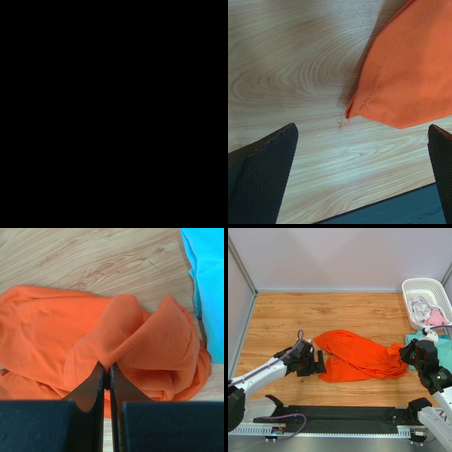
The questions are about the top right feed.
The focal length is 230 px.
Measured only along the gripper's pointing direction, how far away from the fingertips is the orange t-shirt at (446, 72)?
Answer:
About 6.4 centimeters along the axis.
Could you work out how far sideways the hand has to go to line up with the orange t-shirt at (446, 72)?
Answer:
7.3 centimeters to the right, more or less.
